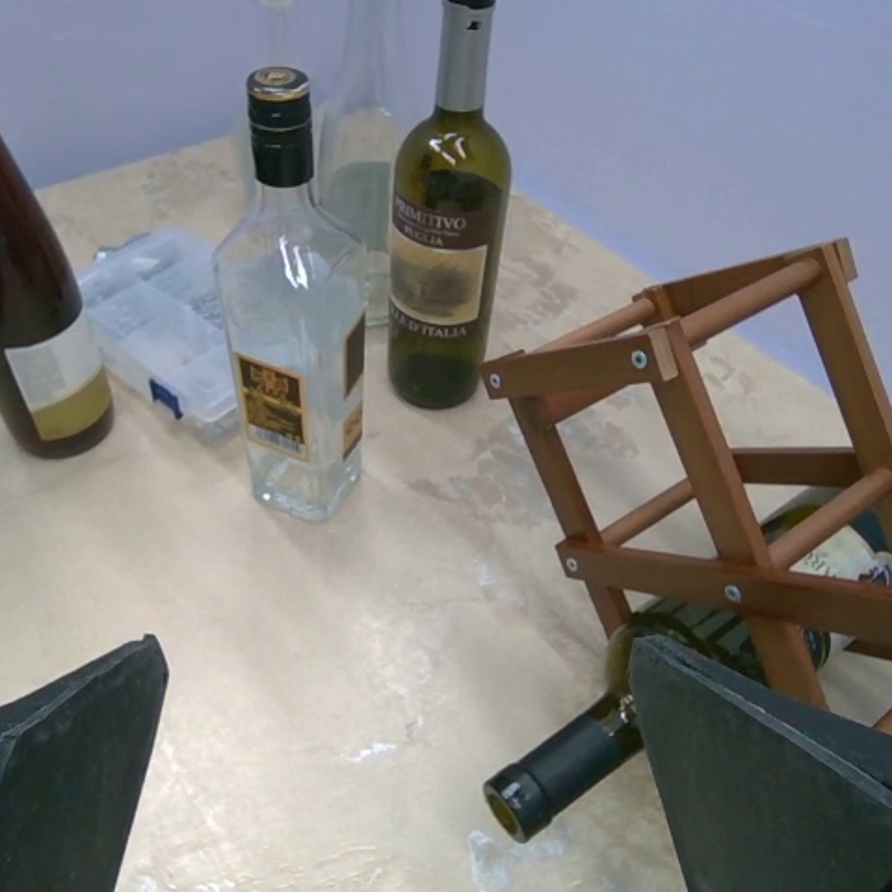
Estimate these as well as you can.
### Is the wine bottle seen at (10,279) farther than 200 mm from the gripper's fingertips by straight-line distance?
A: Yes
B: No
A: Yes

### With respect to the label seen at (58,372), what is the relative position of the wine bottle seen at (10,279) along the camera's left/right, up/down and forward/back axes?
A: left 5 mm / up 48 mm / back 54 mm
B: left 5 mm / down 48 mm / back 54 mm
A: left 5 mm / up 48 mm / back 54 mm

